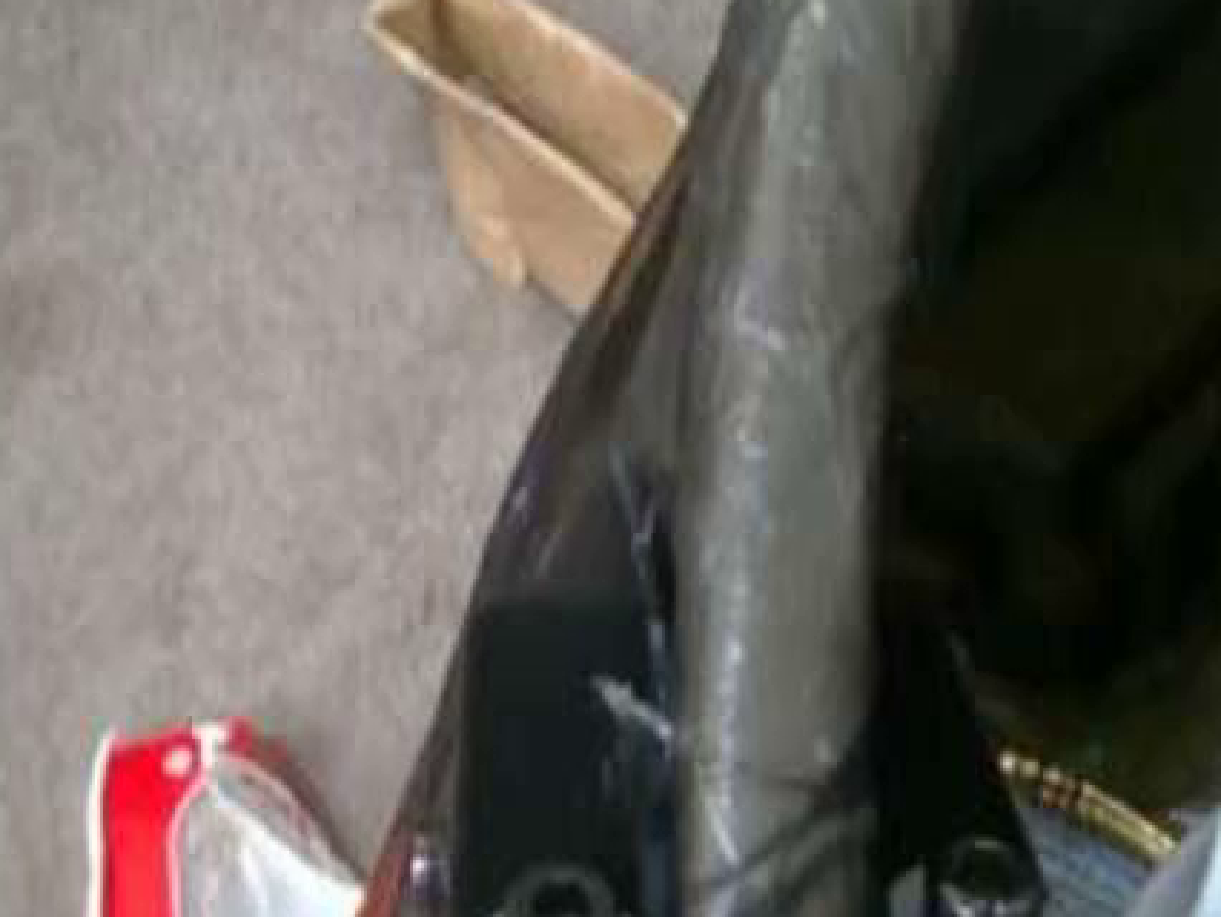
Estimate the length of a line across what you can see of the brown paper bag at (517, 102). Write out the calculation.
Actual span ~ 7.5 cm
Edge pixels: (450, 194), (572, 28)
Span in the image = sqrt((572 - 450)**2 + (194 - 28)**2) = 206 px
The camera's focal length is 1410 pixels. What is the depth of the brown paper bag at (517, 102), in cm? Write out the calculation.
Distance = focal length * actual span / span in the image = 1410 * 7.5 / 206 = 51.3 cm
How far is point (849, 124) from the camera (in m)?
0.113
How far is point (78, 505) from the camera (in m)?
0.572
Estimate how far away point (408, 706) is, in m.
0.513
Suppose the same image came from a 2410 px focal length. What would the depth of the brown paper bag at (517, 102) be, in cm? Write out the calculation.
Distance = focal length * actual span / span in the image = 2410 * 7.5 / 206 = 87.7 cm
